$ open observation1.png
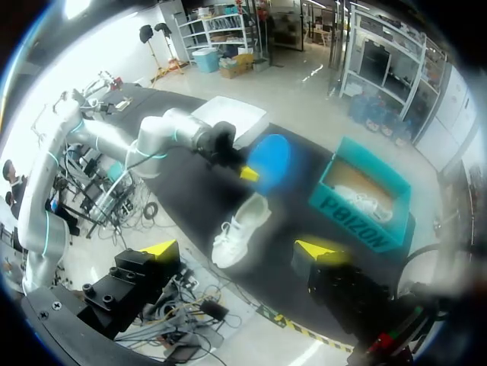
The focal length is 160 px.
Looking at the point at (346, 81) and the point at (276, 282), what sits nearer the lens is the point at (276, 282).
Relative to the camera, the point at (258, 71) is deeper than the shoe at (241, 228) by 2.388m.
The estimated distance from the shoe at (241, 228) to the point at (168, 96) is 1.422m.
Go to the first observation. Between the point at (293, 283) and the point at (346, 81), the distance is 2.986m.
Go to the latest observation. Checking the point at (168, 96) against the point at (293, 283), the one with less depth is the point at (293, 283).
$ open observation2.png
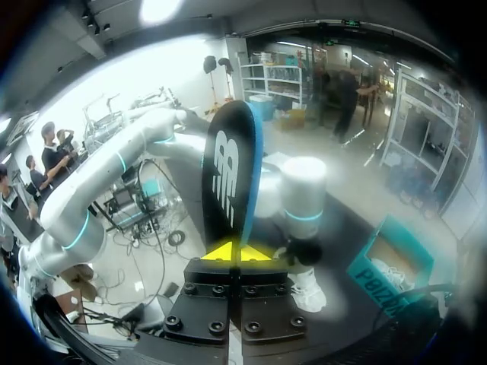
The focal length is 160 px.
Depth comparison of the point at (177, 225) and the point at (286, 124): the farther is the point at (286, 124).
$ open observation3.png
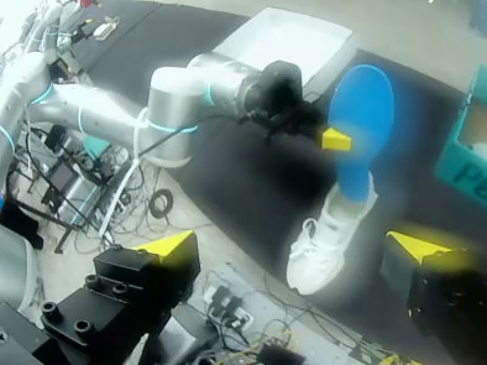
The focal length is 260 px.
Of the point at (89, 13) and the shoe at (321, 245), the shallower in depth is the shoe at (321, 245).
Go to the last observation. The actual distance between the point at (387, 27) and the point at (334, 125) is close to 2.071m.
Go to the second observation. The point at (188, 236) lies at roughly 1.599m from the camera.
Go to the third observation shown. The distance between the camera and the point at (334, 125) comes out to 0.335m.
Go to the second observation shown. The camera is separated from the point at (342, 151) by 2.485m.
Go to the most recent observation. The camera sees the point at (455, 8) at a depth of 1.454m.
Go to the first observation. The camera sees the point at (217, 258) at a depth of 0.489m.
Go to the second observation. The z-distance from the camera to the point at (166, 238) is 1.598m.
